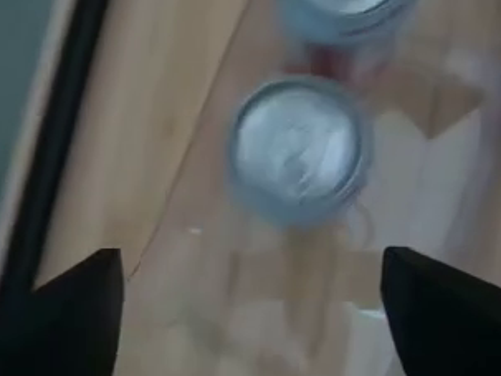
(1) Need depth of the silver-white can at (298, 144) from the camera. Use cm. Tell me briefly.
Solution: The depth is 20.9 cm.
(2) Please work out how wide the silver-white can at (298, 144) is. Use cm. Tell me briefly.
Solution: Around 5.5 cm across.
